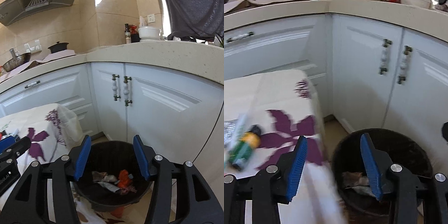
camera range to the floral tablecloth near (281, 94) ... 28.5cm
camera range to the spot at pixel (265, 46) ... 54.9cm
camera range to the spot at pixel (382, 149) ... 47.2cm
camera range to the spot at pixel (286, 83) ... 31.9cm
